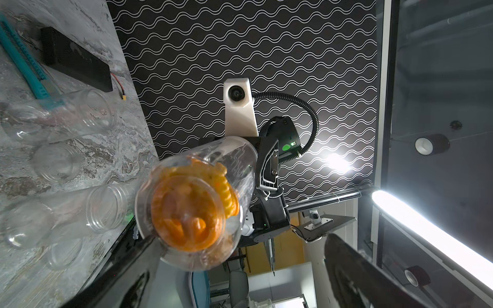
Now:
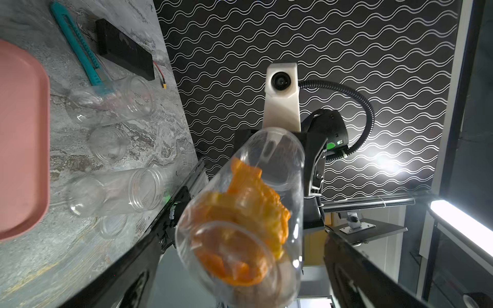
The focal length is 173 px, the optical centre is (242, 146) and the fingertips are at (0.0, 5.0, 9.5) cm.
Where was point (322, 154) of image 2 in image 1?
[274, 153]
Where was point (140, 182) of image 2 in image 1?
[99, 200]
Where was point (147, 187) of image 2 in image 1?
[107, 206]
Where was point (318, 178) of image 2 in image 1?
[273, 174]
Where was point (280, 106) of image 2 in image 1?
[239, 115]
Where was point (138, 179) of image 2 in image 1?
[96, 197]
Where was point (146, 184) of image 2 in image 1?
[106, 202]
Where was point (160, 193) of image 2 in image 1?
[122, 211]
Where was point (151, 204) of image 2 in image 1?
[113, 224]
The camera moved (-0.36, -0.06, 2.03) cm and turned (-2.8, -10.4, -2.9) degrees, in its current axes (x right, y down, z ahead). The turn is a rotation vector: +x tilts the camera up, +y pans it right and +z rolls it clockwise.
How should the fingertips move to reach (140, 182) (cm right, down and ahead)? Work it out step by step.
In image 1: (99, 200)
Lens distortion: small
Without the rotation = (99, 200) rotated by (2.8, 10.4, 2.9) degrees = (145, 180)
Disparity in x = 145 − 140 = 5 px, too small to triangulate
Estimated depth ≈ 26.2 cm
Right of the camera ≈ -15.5 cm
Down from the camera ≈ 5.2 cm
Offset = (right, down, depth) − fingertips = (-15.5, 5.2, 26.2) − (0.0, 5.0, 9.5) = (-15.5, 0.2, 16.7) cm
Between the fingers? no
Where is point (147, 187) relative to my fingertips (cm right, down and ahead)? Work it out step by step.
In image 1: (107, 206)
Lens distortion: small
Without the rotation = (107, 206) rotated by (2.8, 10.4, 2.9) degrees = (151, 185)
Disparity in x = 151 − 147 = 4 px, too small to triangulate
Estimated depth ≈ 27.3 cm
Right of the camera ≈ -15.1 cm
Down from the camera ≈ 6.2 cm
Offset = (right, down, depth) − fingertips = (-15.1, 6.2, 27.3) − (0.0, 5.0, 9.5) = (-15.1, 1.2, 17.8) cm
Between the fingers? no
